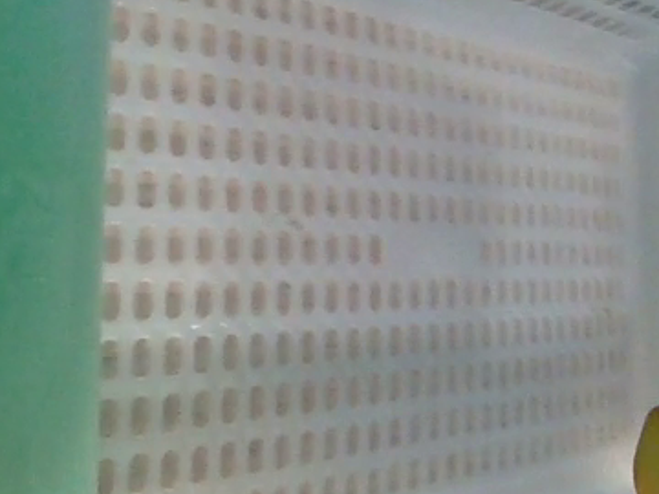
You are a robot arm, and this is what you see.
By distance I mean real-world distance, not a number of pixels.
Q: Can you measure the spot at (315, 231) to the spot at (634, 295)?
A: 18.7cm
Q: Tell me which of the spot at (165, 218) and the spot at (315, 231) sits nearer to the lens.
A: the spot at (165, 218)
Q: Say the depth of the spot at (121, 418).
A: 20.0cm
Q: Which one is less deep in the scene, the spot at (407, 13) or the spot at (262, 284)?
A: the spot at (262, 284)
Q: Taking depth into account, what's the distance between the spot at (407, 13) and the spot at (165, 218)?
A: 12.4cm
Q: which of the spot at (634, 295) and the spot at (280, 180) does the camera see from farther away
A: the spot at (634, 295)
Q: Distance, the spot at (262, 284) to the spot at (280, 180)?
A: 3.4cm
